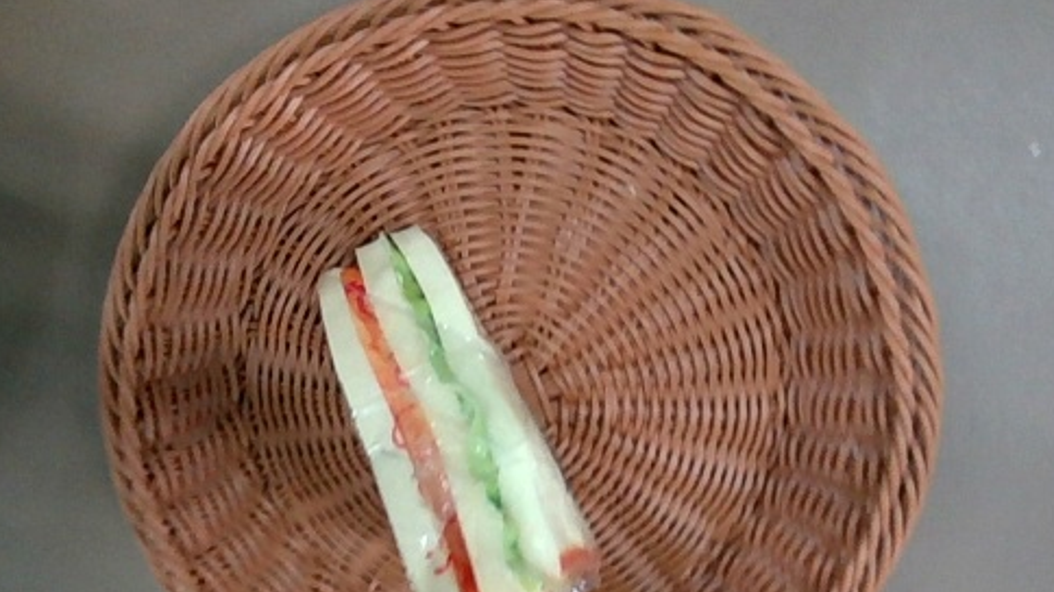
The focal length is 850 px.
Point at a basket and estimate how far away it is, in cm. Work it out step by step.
Position in the image: (752, 314)
Endpoints: (101, 375), (939, 375)
Size in the image = 939 - 101 = 838 px
Real size: about 28.9 cm
Distance = focal length * real size / size in the image = 850 * 28.9 / 838 = 29.3 cm
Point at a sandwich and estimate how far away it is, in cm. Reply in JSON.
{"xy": [451, 449], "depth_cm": 25.7}
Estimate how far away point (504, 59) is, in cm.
28.2
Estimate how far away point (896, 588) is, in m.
0.36
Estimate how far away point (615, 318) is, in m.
0.32
